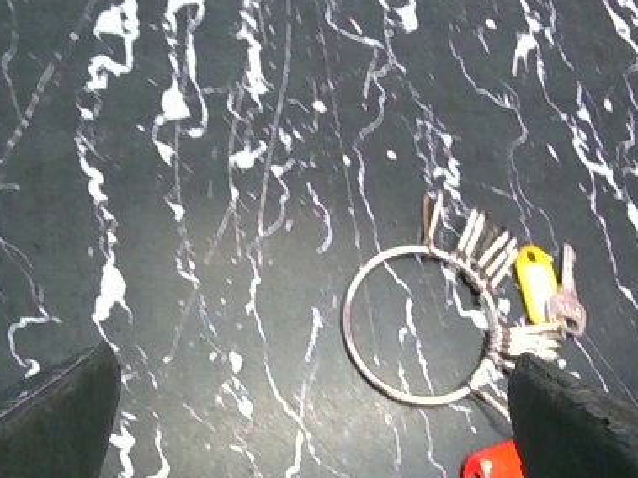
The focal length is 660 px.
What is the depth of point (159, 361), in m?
0.307
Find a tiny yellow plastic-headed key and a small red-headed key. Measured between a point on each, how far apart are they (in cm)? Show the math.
Tiny yellow plastic-headed key: pixel (534, 266), depth ≈ 36.1 cm
Small red-headed key: pixel (492, 473), depth ≈ 31.7 cm
Gap across the image ≈ 10.6 cm
Depth gap = 36.1 − 31.7 = 4.4 cm
Total distance = √(gap across the image² + depth gap²) = √(10.6² + 4.4²) = 11.5 cm
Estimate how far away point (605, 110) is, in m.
0.414
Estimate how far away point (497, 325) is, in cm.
34.3
